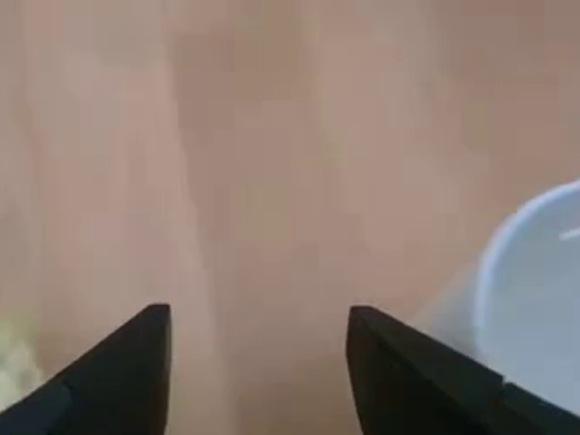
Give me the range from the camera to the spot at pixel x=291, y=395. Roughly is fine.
The spot at pixel x=291, y=395 sits about 158 mm away.
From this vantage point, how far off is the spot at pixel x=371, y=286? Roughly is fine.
Estimated at 175 mm.
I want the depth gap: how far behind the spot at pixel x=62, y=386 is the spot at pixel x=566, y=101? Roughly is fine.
The spot at pixel x=566, y=101 is 144 mm farther back.
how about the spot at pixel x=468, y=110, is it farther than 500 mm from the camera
No.
